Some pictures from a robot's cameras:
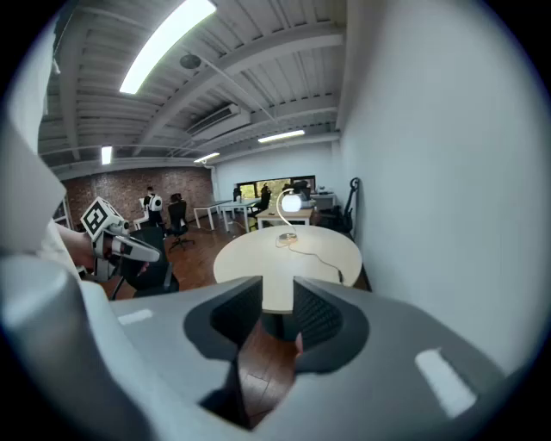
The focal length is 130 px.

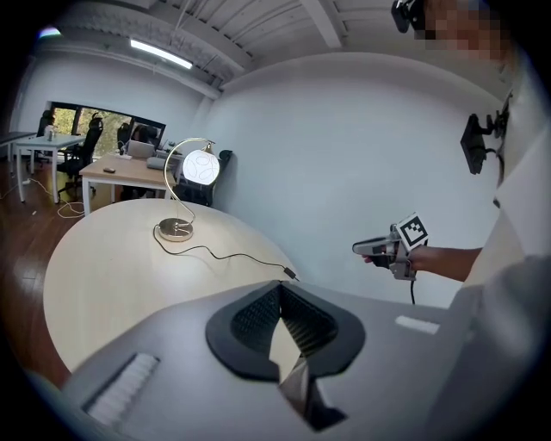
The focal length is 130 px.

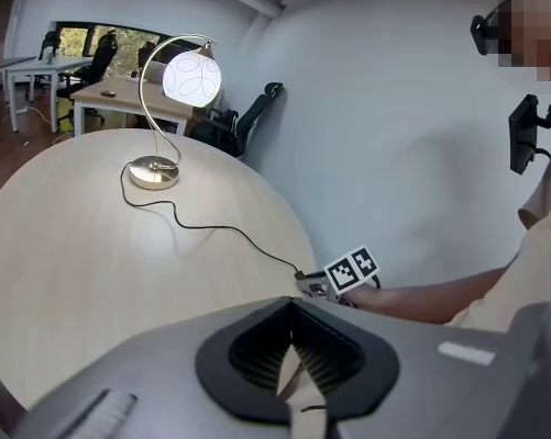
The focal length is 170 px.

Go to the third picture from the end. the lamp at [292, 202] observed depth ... 0.87 m.
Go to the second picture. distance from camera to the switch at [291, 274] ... 0.56 m.
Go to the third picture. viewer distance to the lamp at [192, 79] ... 0.26 m.
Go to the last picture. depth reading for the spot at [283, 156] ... 1.25 m.
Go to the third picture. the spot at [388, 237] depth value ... 0.64 m.
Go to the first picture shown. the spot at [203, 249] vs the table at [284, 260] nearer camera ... The table at [284, 260].
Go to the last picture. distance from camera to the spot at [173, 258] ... 0.32 m.
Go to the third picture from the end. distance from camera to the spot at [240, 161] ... 4.87 m.
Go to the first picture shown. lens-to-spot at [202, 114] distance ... 2.13 m.
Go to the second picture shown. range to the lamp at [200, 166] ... 0.37 m.
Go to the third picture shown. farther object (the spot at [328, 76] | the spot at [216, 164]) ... The spot at [328, 76].
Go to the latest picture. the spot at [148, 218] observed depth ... 0.35 m.
